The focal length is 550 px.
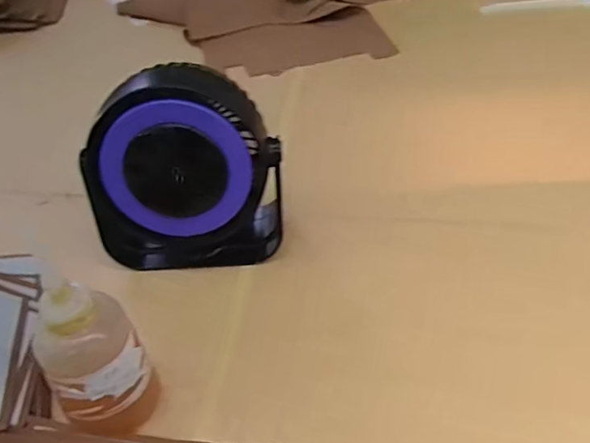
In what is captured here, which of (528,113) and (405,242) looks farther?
(528,113)

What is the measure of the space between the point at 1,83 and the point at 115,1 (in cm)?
22.1

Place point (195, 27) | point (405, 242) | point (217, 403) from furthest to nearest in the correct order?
point (195, 27)
point (405, 242)
point (217, 403)

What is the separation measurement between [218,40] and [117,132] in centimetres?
38.9

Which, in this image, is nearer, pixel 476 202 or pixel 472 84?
pixel 476 202

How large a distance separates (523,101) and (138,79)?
43.7 cm

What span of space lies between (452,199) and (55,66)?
58.7 centimetres

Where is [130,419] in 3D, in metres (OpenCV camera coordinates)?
(-0.108, 0.129, 0.350)

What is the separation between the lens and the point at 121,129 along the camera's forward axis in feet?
1.27

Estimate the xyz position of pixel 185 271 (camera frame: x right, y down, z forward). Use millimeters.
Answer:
(-95, 44, 470)

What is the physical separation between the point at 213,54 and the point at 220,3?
0.340 feet

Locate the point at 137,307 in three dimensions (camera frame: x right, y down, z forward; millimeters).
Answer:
(-129, 70, 439)

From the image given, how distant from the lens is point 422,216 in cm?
51.1

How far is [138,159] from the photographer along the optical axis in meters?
0.40

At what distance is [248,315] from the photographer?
1.413 feet

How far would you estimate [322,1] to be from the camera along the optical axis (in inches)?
30.30

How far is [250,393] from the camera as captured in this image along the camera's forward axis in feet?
1.26

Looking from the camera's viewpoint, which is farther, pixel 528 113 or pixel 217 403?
pixel 528 113

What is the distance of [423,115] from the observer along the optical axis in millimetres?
626

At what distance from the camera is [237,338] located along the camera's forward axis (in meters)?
0.42

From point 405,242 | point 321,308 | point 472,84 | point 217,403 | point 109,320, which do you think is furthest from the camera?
point 472,84

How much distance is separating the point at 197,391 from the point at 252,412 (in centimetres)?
4.4

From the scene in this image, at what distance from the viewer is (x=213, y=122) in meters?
0.39
